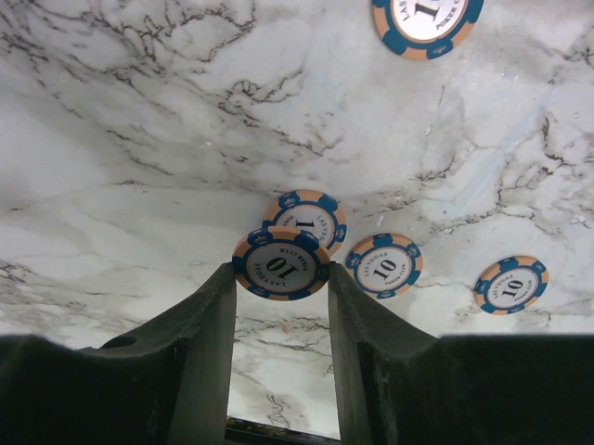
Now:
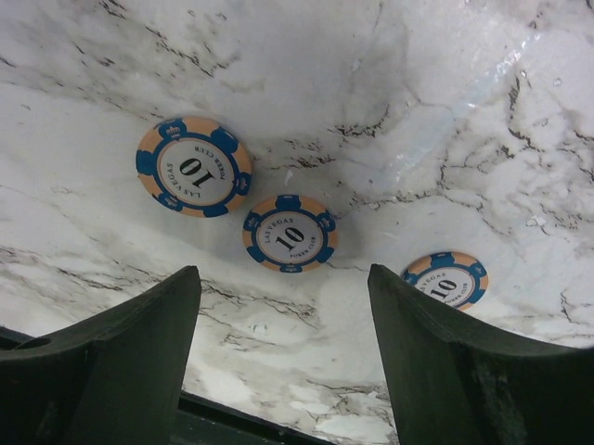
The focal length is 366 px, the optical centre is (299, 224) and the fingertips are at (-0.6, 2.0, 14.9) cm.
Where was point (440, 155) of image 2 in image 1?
[496, 182]
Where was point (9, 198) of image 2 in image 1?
[152, 278]
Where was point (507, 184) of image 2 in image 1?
[550, 194]
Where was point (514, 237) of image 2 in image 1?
[563, 235]
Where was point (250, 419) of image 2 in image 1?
out of view
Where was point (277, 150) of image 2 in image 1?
[371, 201]
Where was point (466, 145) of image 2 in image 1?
[515, 171]
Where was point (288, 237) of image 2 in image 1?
[383, 268]
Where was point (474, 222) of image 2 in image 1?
[529, 229]
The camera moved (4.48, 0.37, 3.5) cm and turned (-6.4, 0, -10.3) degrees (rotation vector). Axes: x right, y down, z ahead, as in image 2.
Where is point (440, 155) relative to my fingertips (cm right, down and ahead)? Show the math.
Match in image 1: (496, 182)
Lens distortion: small
Corrected for the turn = (496, 182) rotated by (6.4, 0, 10.3) degrees = (507, 177)
Parallax in x = 507 - 440 = 67 px
Pixels from centre = 507 - 299 = 208 px
Depth = (focal length * move right - pixels from centre * move ahead) / parallax = (366 * 4.48 - 208 * 3.5) / 67 = (1639.68 - 728) / 67 = 911.68 / 67 = 13.6 cm
Right of the camera = (x - centre x) * depth / focal length = (440 - 299) * 13.6 / 366 = 5.2 cm
Down from the camera = (y - centre y) * depth / focal length = (155 - 224) * 13.6 / 366 = -2.6 cm
From the fingertips = (right, down, depth) - fingertips = (5.2, -2.6, 13.6) - (-0.6, 2.0, 14.9) = (5.8, -4.6, -1.3) cm
If I closed now, would that point be between the fingertips? no
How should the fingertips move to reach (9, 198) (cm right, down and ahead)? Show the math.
Match in image 1: (152, 278)
Lens distortion: small
Corrected for the turn = (152, 278) rotated by (6.4, 0, 10.3) degrees = (149, 210)
Parallax in x = 149 - 9 = 140 px
Pixels from centre = 149 - 299 = -150 px
Depth = (focal length * move right - pixels from centre * move ahead) / parallax = (366 * 4.48 - (-150) * 3.5) / 140 = (1639.68 - (-525)) / 140 = 2164.68 / 140 = 15.5 cm
Right of the camera ≈ -12.5 cm
Down from the camera ≈ -1.1 cm
From the fingertips = (right, down, depth) - fingertips = (-12.5, -1.1, 15.5) - (-0.6, 2.0, 14.9) = (-11.9, -3.1, 0.6) cm
If I closed now, would that point be between the fingertips? no
